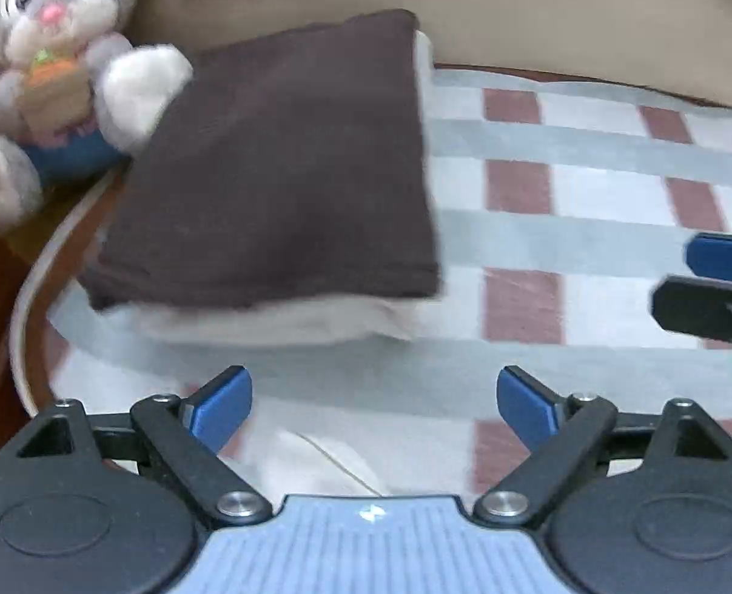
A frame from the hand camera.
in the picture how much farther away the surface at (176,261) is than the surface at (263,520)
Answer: 233 millimeters
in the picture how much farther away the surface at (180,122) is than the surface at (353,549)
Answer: 298 millimeters
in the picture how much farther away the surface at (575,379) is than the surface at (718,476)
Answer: 265 millimeters
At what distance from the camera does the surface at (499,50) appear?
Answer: 523 millimeters
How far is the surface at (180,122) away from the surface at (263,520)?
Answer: 375 millimeters
